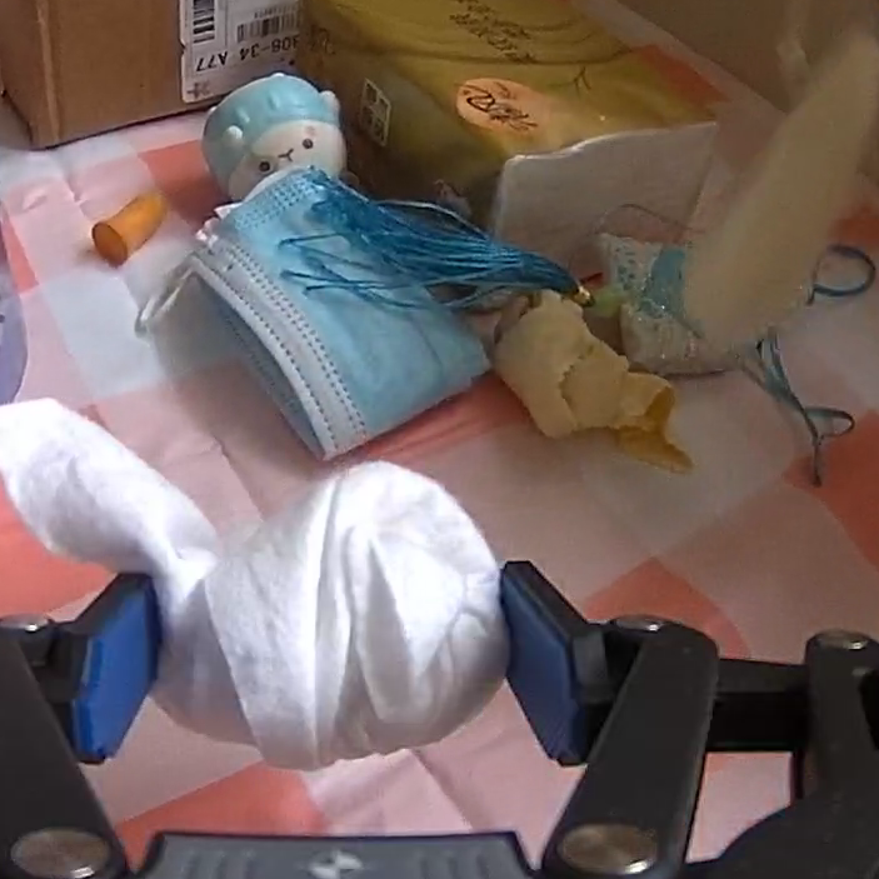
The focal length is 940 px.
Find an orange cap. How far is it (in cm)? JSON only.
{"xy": [128, 226], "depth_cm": 29.4}
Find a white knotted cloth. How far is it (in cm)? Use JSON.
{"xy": [334, 620], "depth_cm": 12.5}
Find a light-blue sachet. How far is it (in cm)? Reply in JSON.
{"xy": [659, 301], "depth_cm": 27.5}
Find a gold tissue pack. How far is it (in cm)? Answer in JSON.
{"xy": [472, 83], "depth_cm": 28.0}
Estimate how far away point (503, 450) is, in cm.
25.6
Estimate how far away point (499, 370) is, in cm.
26.7
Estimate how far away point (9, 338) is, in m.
0.251
